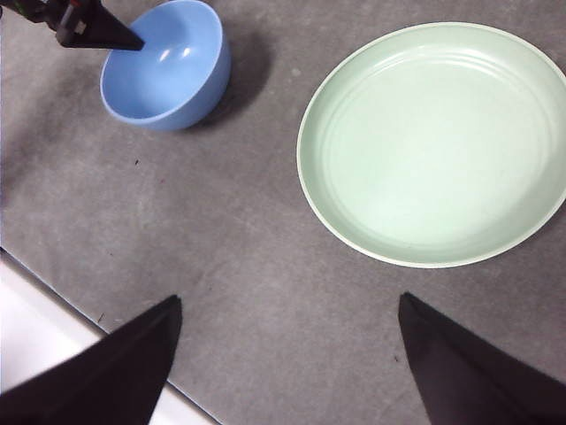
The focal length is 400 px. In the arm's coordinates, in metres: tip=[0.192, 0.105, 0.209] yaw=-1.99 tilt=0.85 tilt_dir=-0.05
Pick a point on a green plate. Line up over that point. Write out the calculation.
Green plate: at (431, 150)
Going straight down, the gripper lands at: (386, 351)
Offset right in the image: about 0.048 m
Offset up in the image: about 0.150 m
Image right, in the arm's axes = (cos(yaw), sin(yaw)) = (cos(-1.99), sin(-1.99)) = (-0.407, -0.913)
Image up, in the arm's axes = (-sin(yaw), cos(yaw)) = (0.913, -0.407)
Move = offset right * image right + offset up * image up = 0.048 * (-0.407, -0.913) + 0.150 * (0.913, -0.407) = (0.117, -0.105) m
Target = tip + move = (0.192, 0.105) + (0.117, -0.105) = (0.309, 0.000) m
Distance to move = sqrt(0.117^2 + (-0.105)^2) = 0.157 m
Lined up before moving (within 0.02 m)? 0.157 >= 0.02, so no
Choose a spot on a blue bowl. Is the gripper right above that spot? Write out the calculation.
Blue bowl: at (164, 86)
Going straight down, the gripper lands at: (386, 351)
Offset right in the image: about -0.204 m
Offset up in the image: about 0.265 m
Image right, in the arm's axes = (cos(yaw), sin(yaw)) = (cos(-1.99), sin(-1.99)) = (-0.407, -0.913)
Image up, in the arm's axes = (-sin(yaw), cos(yaw)) = (0.913, -0.407)
Move = offset right * image right + offset up * image up = -0.204 * (-0.407, -0.913) + 0.265 * (0.913, -0.407) = (0.325, 0.078) m
Target = tip + move = (0.192, 0.105) + (0.325, 0.078) = (0.517, 0.183) m
Distance to move = sqrt(0.325^2 + 0.078^2) = 0.334 m
Lined up (within 0.02 m)? 0.334 >= 0.02, so no
